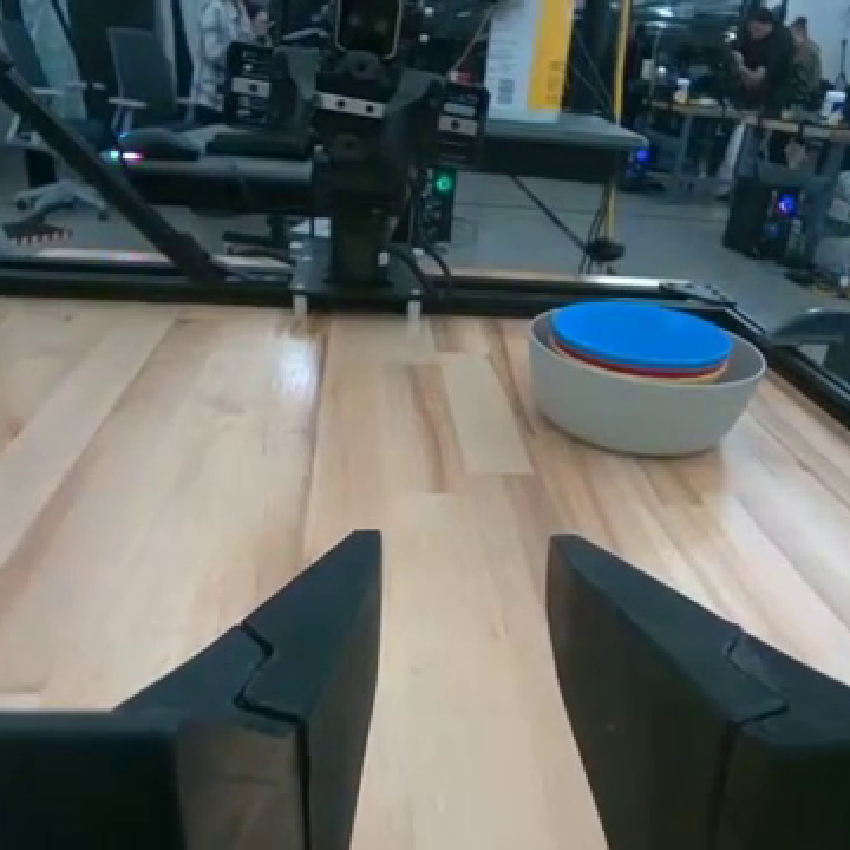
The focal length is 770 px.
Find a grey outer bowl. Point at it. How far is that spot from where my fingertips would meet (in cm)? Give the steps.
Where the fingertips would meet: pixel (480, 561), depth: about 10.9 cm
Grey outer bowl: pixel (631, 414), depth: about 48.3 cm
Ahead = object depth - fingertip depth = 48.3 - 10.9 = 37.4 cm
Right of the fingertips: about 13.1 cm
Down from the fingertips: about -2.9 cm
Straight-line distance = sqrt(ahead^2 + right^2 + down^2) = sqrt(37.4^2 + 13.1^2 + (-2.9)^2) = 39.7 cm
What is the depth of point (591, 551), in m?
0.097
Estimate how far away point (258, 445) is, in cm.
48.3
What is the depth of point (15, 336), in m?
0.623
